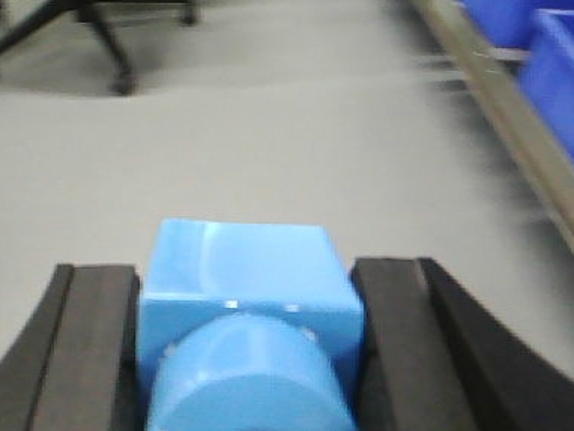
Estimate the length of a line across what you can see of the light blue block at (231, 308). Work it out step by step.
Real size ≈ 3.0 cm
Edges: (140, 308), (361, 308)
Apparent size = 361 − 140 = 221 px
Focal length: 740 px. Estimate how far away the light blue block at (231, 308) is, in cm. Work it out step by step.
Depth = focal length × real size ÷ apparent size = 740 × 3.0 ÷ 221 = 10.0 cm
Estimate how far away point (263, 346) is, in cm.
9.5
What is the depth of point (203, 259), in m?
0.110
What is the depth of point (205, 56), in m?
2.081
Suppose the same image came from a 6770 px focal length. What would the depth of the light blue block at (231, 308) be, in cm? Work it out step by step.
Depth = focal length × real size ÷ apparent size = 6770 × 3.0 ÷ 221 = 91.9 cm
